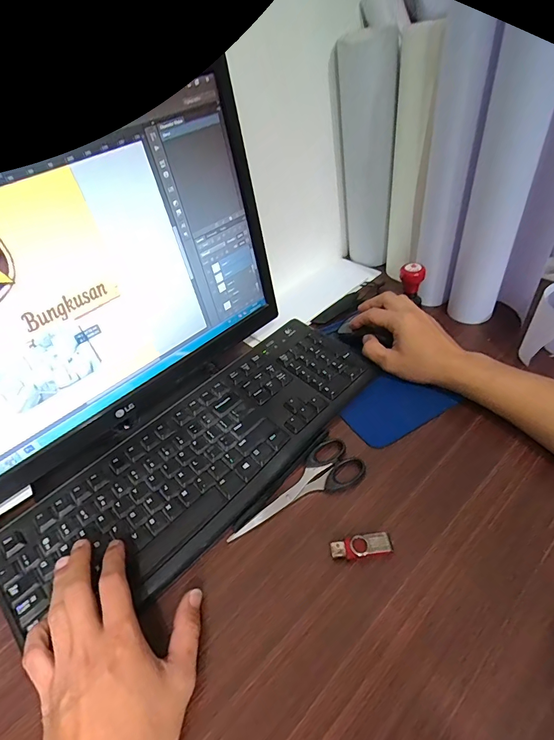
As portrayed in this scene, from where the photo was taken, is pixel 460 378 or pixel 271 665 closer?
pixel 271 665

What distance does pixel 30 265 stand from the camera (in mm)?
296

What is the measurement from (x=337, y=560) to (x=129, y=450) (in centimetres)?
24.3

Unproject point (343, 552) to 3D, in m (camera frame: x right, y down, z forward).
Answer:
(0.059, 0.162, 0.345)

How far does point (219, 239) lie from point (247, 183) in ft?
0.204

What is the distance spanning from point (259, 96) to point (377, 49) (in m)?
0.193

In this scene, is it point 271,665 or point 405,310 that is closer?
point 271,665

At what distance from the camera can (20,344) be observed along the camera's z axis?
12.27 inches

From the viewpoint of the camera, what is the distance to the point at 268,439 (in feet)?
1.394

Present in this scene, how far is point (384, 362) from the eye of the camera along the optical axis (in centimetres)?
47.4

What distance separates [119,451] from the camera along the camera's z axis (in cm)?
42.7

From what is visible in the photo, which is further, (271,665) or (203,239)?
(203,239)

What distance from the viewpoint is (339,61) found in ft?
1.663

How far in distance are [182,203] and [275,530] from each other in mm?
317

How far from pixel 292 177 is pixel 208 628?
0.626 m

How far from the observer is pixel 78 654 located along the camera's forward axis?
27.4cm

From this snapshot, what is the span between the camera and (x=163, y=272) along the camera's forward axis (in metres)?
0.371

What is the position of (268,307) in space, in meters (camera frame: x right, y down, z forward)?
(-0.011, -0.077, 0.479)

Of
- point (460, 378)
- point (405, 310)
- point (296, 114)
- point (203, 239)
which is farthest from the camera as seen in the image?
point (296, 114)

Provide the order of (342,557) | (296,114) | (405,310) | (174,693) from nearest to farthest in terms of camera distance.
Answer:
(174,693)
(342,557)
(405,310)
(296,114)

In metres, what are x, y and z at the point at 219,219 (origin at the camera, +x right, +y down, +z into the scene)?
(-0.057, -0.150, 0.389)

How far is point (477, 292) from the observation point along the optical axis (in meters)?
0.545

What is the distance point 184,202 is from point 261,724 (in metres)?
0.417
